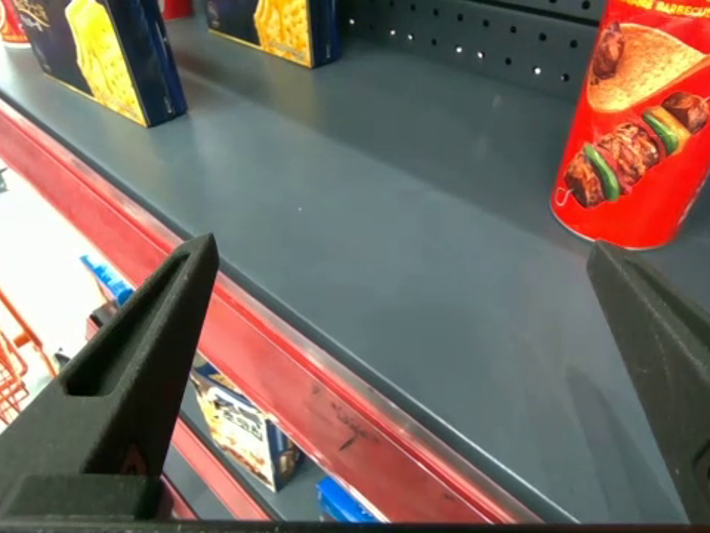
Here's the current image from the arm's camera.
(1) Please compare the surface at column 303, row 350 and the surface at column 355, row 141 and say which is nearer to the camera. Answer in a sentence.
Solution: The surface at column 303, row 350 is closest.
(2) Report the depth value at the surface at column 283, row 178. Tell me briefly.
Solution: Depth: 327 mm.
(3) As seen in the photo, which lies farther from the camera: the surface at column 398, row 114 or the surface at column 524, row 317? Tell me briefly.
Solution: the surface at column 398, row 114
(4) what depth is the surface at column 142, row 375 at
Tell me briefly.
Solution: 84 mm.
